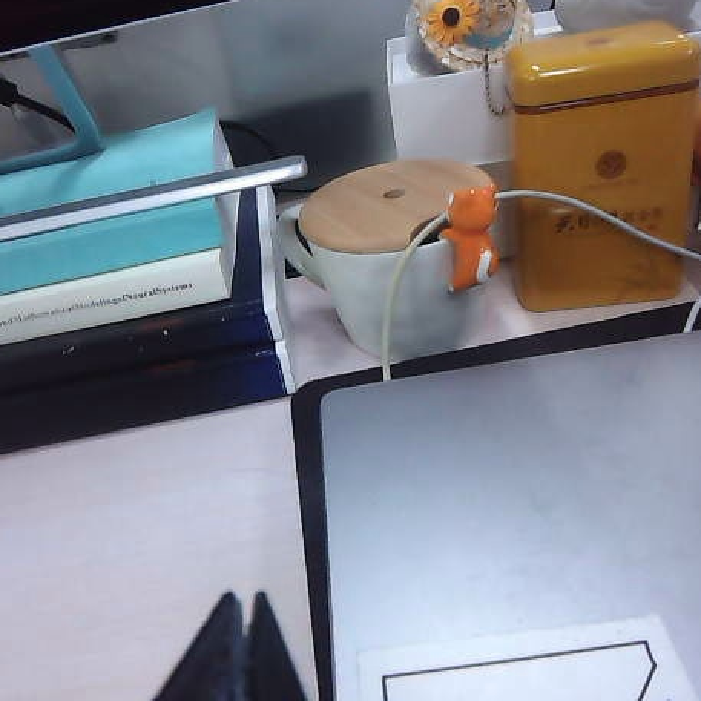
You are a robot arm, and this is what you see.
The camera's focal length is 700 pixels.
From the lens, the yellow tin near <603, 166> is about 35 centimetres away.
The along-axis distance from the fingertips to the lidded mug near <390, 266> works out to 24 centimetres.
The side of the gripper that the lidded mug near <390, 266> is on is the right.
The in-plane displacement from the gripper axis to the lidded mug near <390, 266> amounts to 4 centimetres right and 7 centimetres down.
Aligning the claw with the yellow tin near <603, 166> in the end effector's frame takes 15 centimetres right and 3 centimetres down.
